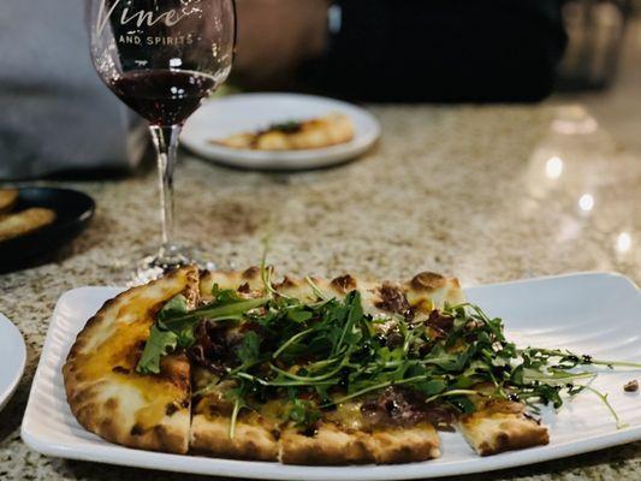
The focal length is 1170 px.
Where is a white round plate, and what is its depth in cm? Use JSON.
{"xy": [266, 116], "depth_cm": 104.9}
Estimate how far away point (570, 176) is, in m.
0.932
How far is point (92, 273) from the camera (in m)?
0.719
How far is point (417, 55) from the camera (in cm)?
127.2
